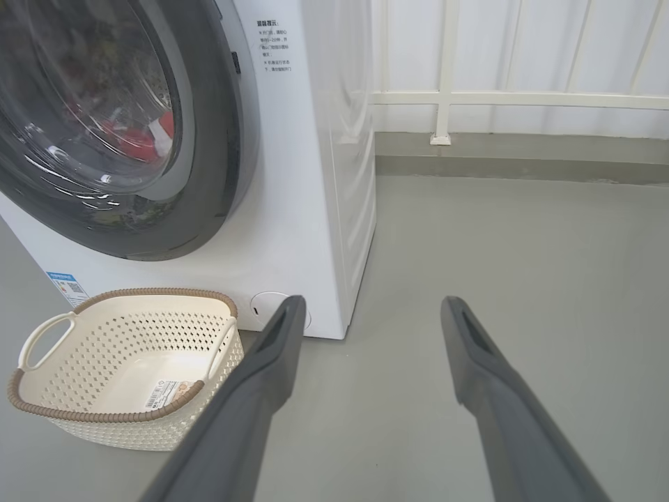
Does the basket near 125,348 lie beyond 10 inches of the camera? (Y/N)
Y
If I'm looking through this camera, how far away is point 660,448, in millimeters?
Around 408 millimeters
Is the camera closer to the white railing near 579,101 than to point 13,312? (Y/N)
N
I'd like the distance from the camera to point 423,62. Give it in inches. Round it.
Around 42 inches
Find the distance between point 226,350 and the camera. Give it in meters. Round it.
Around 0.48 meters
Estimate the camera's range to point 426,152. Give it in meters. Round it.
Around 1.12 meters
